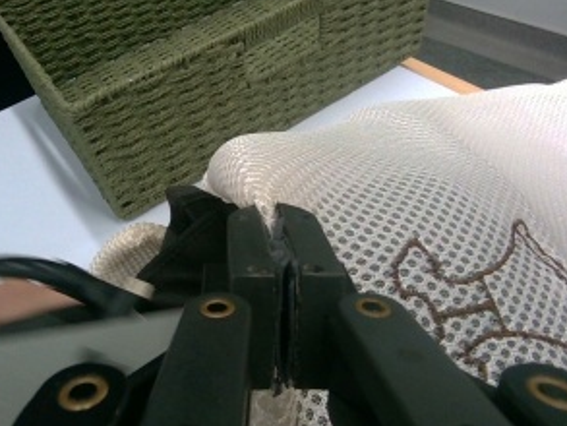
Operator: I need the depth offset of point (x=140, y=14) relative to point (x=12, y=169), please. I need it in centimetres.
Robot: by 9.2 centimeters
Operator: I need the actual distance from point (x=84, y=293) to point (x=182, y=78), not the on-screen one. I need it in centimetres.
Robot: ~22.5 centimeters
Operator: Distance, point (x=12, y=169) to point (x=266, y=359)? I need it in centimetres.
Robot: Looks like 44.1 centimeters.
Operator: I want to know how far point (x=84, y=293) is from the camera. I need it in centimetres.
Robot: Looks like 11.9 centimeters.
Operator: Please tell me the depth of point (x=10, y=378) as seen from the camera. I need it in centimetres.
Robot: Approximately 7.7 centimeters.
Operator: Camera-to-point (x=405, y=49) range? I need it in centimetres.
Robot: Estimated at 46.4 centimeters.
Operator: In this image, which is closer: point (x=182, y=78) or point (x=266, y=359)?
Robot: The closer one is point (x=266, y=359).
